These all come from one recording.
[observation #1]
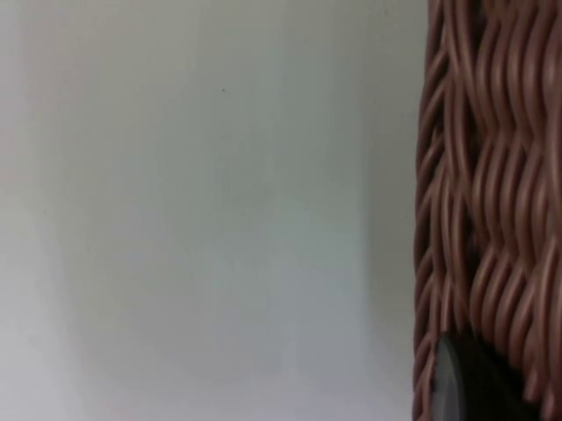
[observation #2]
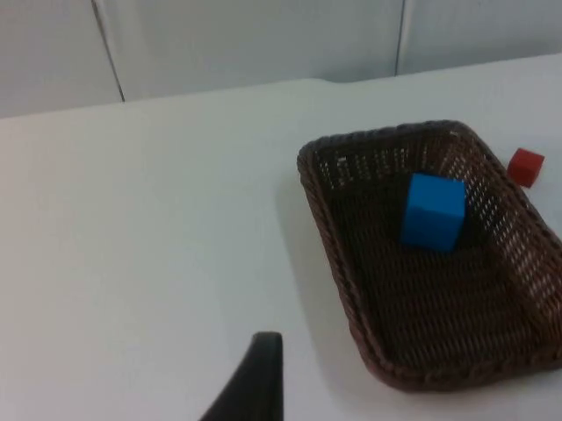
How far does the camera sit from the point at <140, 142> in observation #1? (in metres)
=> 0.228m
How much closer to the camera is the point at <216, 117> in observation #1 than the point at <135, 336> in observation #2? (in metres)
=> 0.245m
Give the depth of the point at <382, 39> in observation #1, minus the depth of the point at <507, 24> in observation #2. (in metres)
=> -0.538m
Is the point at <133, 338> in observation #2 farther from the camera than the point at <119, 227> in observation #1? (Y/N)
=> Y
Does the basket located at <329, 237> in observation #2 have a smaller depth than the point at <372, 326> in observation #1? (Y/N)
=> N
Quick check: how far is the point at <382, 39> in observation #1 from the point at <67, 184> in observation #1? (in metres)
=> 0.159m
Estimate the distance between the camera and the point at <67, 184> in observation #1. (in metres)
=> 0.219m
